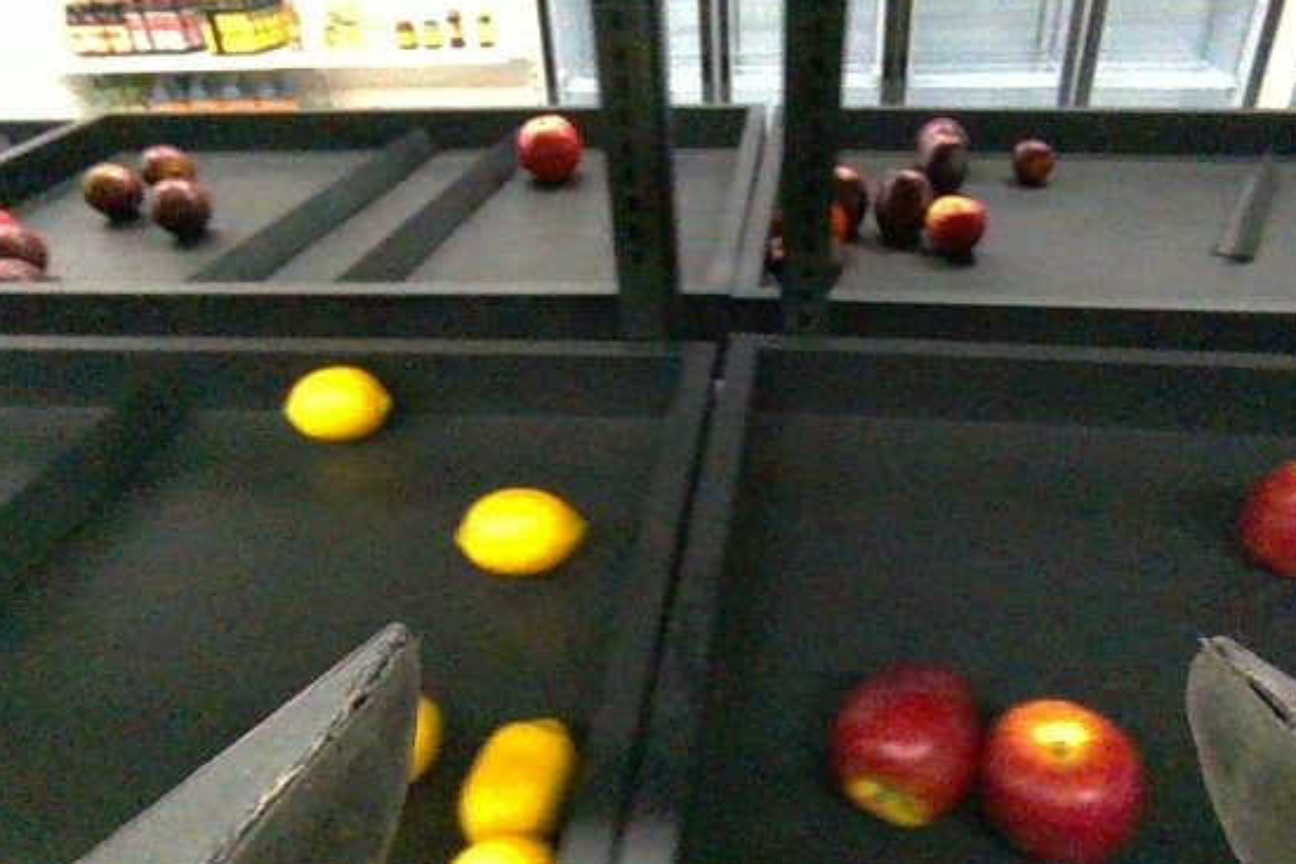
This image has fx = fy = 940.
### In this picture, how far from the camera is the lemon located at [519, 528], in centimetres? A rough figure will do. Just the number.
69

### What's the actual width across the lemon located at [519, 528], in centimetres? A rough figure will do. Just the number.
8

